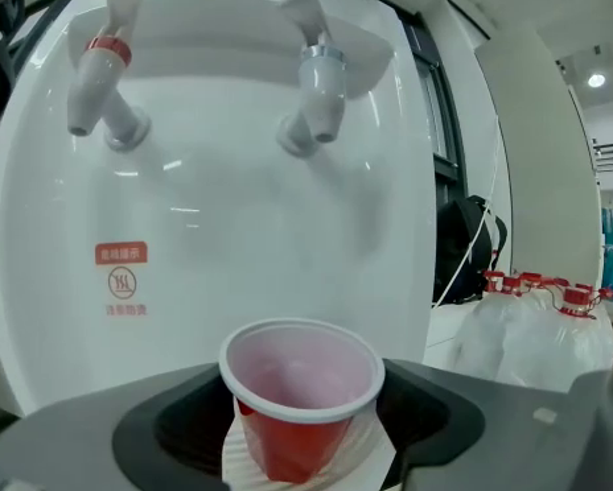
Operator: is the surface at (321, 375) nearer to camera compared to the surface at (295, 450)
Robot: no
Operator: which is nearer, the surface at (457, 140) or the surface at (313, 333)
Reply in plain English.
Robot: Of the surface at (457, 140) and the surface at (313, 333), the shallower in depth is the surface at (313, 333).
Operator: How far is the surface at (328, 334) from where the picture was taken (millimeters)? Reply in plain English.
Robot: The image puts the surface at (328, 334) at a depth of 96 millimeters.
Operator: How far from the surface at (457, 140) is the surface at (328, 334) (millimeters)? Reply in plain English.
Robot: The direct distance between the surface at (328, 334) and the surface at (457, 140) works out to 1390 millimeters.
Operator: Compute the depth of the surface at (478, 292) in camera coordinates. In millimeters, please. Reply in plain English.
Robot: The image puts the surface at (478, 292) at a depth of 582 millimeters.
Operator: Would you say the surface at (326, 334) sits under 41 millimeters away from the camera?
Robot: no
